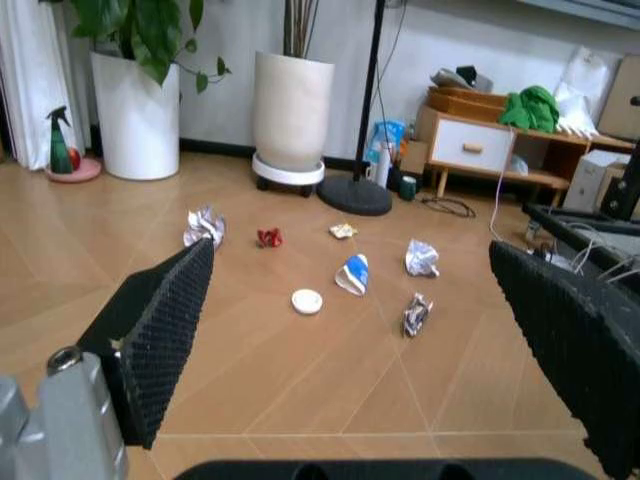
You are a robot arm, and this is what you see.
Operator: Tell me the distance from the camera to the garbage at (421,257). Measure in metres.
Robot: 1.22 metres
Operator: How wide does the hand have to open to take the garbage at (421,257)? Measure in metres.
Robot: 0.12 metres
